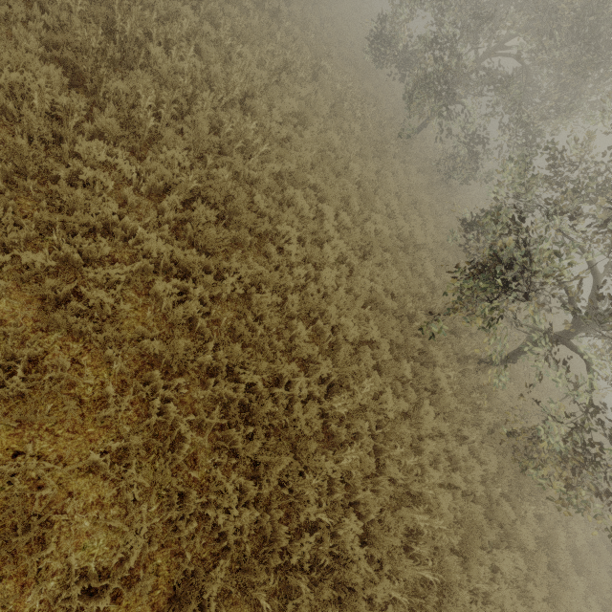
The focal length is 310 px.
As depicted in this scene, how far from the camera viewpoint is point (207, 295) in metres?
5.51

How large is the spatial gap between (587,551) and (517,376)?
5562 mm

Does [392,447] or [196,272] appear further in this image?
[392,447]

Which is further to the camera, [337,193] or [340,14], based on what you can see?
[340,14]

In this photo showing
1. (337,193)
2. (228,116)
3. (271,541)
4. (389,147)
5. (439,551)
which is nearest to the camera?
(271,541)

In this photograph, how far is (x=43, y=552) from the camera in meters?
3.26

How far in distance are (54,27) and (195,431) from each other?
8.19 meters

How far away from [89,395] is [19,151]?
3718mm

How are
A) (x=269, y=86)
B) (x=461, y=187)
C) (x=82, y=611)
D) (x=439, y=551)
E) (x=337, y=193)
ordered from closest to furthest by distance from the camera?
(x=82, y=611), (x=439, y=551), (x=337, y=193), (x=269, y=86), (x=461, y=187)

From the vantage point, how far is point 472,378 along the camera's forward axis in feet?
33.1

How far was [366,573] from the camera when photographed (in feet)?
16.9

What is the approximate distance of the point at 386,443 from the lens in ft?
21.5

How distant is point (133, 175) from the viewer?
5.58 metres

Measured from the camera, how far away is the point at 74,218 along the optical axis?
447 centimetres

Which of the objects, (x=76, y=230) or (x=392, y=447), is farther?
(x=392, y=447)

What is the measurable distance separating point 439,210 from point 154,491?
54.6 ft

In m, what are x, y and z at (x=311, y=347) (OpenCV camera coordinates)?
(0.11, 0.84, 6.15)

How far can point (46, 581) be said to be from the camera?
127 inches

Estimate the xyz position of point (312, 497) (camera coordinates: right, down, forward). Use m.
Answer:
(0.10, 3.05, 4.87)

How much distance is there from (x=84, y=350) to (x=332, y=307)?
4695mm

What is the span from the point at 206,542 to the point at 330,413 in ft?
9.73

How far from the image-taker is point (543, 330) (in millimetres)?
7922

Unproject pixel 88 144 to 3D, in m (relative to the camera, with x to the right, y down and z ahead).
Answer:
(-3.69, -2.73, 5.18)
